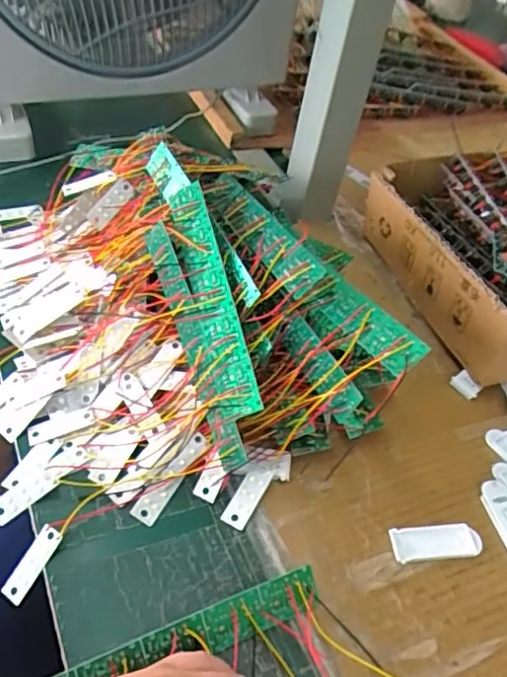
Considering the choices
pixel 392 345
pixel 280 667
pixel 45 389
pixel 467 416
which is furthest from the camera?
pixel 467 416

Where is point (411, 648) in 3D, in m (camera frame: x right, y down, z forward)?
(0.091, 0.178, 0.334)

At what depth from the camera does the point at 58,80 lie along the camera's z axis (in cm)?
66.7

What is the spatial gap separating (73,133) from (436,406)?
1.636 ft

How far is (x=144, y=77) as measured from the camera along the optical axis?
2.131 ft

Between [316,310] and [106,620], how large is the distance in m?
0.23

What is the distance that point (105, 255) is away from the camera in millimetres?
455

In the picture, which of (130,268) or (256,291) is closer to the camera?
(256,291)

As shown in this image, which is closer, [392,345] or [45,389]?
[392,345]

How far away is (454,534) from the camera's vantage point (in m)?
0.38

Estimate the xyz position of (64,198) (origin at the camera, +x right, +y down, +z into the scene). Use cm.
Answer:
(-16.9, -12.4, 52.1)

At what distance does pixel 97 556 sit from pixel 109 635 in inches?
1.89

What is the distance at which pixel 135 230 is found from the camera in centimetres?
44.2

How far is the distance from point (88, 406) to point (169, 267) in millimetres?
113

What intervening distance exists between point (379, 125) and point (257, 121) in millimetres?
168

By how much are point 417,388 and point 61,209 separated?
0.35m

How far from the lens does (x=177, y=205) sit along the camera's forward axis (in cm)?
42.1

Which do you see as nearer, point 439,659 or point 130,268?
point 439,659

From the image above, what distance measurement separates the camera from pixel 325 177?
1.848ft

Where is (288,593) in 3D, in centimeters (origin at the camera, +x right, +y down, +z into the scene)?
(2.0, 14.8, 33.4)

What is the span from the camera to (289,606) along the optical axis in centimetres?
33.3

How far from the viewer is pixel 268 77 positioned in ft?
2.37

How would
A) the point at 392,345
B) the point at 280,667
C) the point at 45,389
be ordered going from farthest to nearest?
the point at 45,389
the point at 392,345
the point at 280,667
